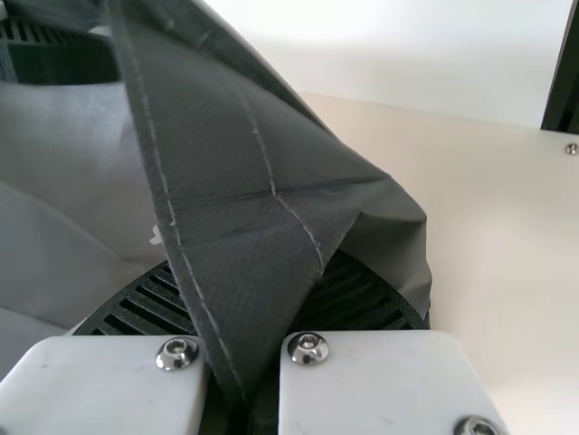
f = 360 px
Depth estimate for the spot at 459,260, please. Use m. Approximately 0.384 m.
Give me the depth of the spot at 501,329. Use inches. Approximately 13.5 in.
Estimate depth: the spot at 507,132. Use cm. Approximately 41.9 cm.
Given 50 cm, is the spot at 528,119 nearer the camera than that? Yes.
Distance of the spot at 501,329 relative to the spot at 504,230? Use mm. Approximately 103 mm.
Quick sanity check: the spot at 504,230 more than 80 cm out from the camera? No.
